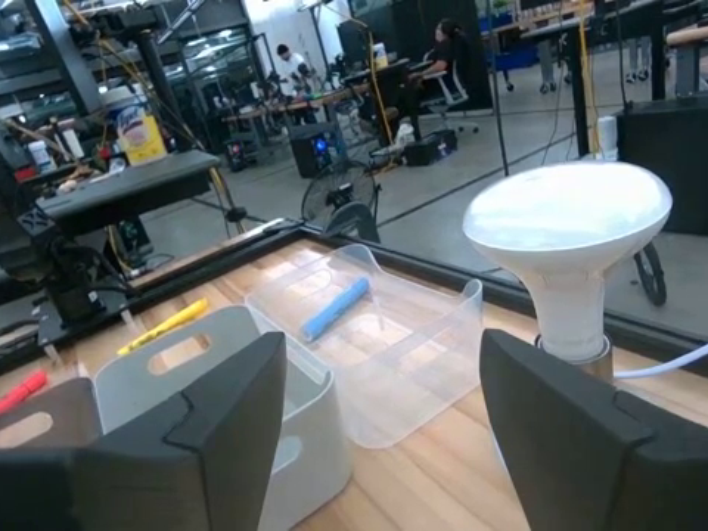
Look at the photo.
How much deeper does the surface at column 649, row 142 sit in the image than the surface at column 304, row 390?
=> That's about 164.7 cm.
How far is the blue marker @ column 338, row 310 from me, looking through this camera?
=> 53.8 cm.
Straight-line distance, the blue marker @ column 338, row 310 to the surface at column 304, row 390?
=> Straight line: 14.8 cm.
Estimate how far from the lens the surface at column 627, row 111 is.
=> Roughly 209.0 cm from the viewpoint.
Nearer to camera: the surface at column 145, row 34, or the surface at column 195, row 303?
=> The surface at column 195, row 303, by the look of it.
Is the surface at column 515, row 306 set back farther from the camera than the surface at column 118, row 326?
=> no
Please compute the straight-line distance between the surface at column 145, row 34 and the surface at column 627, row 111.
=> Just about 193.6 cm.
